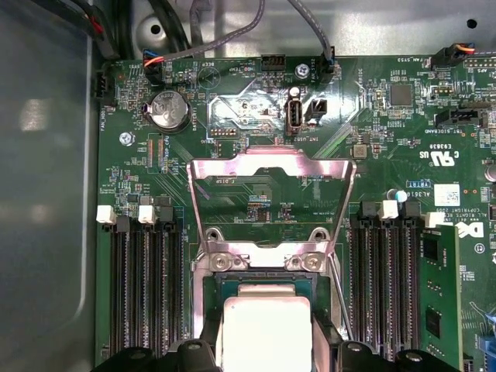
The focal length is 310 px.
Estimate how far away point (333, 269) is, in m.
0.147
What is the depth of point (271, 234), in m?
0.160
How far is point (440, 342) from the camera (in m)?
0.135
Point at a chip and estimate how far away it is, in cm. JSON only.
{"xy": [400, 93], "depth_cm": 16.1}
